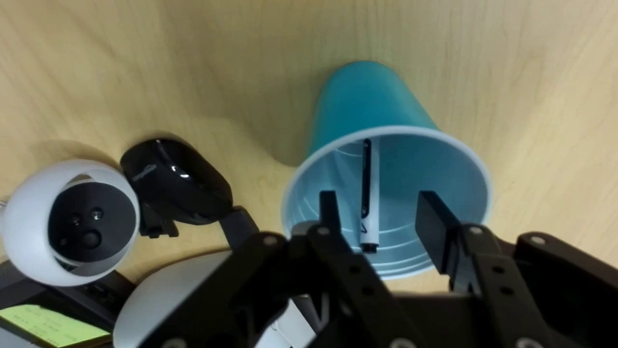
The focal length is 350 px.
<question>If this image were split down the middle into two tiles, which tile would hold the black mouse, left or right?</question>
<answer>left</answer>
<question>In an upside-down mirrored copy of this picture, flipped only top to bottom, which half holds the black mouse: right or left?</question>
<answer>left</answer>
